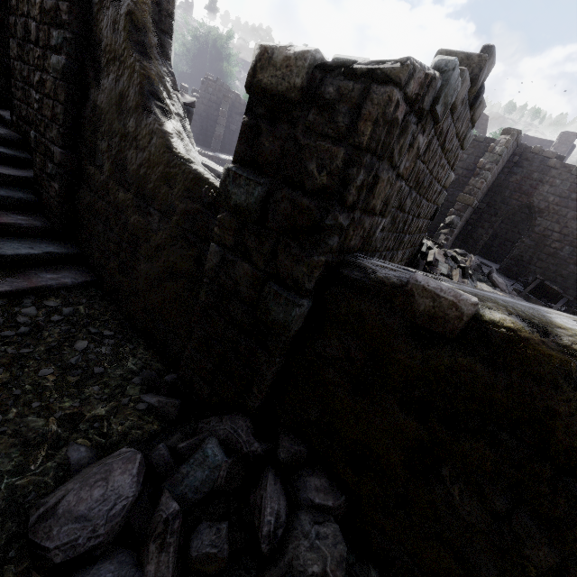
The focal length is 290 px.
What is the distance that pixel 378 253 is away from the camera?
5570 mm

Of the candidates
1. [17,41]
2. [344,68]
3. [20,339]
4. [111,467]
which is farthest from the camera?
[17,41]

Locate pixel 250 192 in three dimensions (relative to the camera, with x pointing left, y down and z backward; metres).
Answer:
(0.37, -0.92, -2.77)

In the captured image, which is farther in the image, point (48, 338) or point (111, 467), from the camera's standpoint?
point (48, 338)

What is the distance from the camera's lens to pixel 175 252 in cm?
411

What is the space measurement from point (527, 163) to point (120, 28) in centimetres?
2073

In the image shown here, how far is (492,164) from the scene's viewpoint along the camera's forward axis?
13.8 metres

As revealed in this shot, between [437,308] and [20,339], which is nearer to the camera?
[437,308]

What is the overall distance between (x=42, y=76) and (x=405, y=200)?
690cm

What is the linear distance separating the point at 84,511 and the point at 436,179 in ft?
24.7

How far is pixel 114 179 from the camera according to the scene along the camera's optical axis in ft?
15.9

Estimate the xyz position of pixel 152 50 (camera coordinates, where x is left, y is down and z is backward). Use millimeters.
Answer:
(2036, -3564, -4328)

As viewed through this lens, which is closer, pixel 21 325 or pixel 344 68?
pixel 344 68

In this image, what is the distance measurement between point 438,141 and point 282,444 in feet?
17.1

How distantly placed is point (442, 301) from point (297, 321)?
1250mm

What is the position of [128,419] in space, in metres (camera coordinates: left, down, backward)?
(2.06, 1.69, -3.71)

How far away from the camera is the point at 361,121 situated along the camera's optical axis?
2.12 metres

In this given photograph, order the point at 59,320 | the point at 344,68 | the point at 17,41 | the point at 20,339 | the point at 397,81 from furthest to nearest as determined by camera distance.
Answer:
the point at 17,41, the point at 59,320, the point at 20,339, the point at 344,68, the point at 397,81

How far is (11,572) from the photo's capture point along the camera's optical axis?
7.65 feet

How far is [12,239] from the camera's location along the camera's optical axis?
5445 mm

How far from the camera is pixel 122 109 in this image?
444 centimetres

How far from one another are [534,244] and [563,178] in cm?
373

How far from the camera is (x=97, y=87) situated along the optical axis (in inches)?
190
